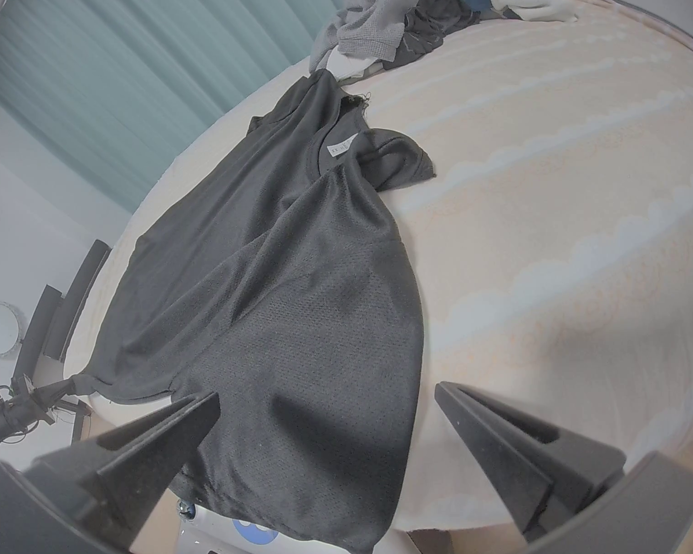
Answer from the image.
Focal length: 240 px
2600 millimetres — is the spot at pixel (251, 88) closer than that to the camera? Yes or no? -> Yes.
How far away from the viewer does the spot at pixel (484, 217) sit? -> The camera sees the spot at pixel (484, 217) at a depth of 107 millimetres.
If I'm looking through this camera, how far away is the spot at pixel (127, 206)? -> The camera is separated from the spot at pixel (127, 206) by 1785 millimetres.
